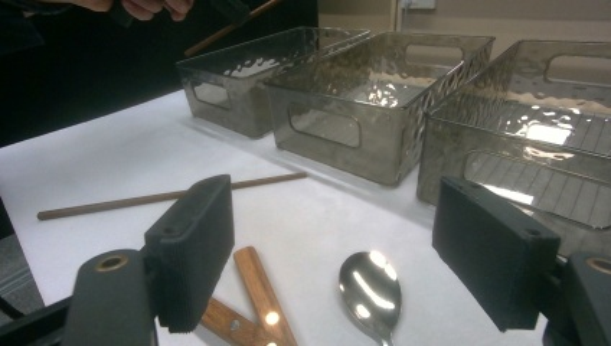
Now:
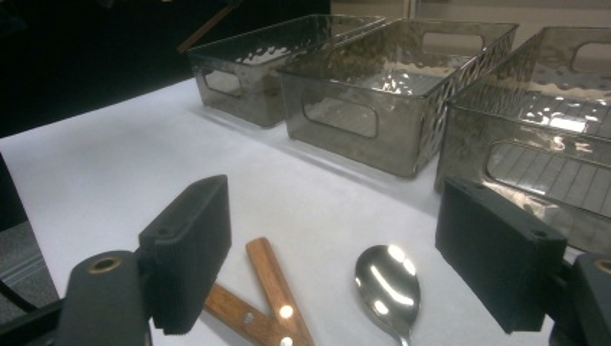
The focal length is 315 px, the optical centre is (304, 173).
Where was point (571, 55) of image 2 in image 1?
[544, 66]
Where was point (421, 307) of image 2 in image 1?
[402, 311]
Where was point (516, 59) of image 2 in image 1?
[492, 71]
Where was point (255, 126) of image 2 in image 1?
[244, 136]
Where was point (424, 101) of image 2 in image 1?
[404, 112]
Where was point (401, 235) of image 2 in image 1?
[384, 241]
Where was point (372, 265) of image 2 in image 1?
[355, 271]
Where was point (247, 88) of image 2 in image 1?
[235, 100]
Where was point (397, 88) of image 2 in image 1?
[382, 98]
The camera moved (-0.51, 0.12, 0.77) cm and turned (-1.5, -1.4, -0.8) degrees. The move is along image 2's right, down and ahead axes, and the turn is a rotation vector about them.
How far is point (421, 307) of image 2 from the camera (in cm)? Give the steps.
Same point in image 1: (402, 311)
Lens distortion: small
With the camera's turn undone = (402, 311) rotated by (1.5, 1.4, 0.8) degrees = (407, 304)
Disparity in x = 407 − 421 = -14 px
Pixels from centre = 407 − 304 = 103 px
Depth = (focal length × move right − pixels from centre × move ahead) ÷ disparity = (315 × (-0.51) − 103 × 0.77) ÷ (-14) = (-160.65 − 79.31) ÷ (-14) = -239.96 ÷ (-14) = 17.1 cm
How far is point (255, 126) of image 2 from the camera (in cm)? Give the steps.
Same point in image 1: (244, 136)
Lens distortion: small
With the camera's turn undone = (244, 136) rotated by (1.5, 1.4, 0.8) degrees = (252, 127)
Disparity in x = 252 − 255 = -3 px, too small to triangulate
Depth ≈ 38.8 cm
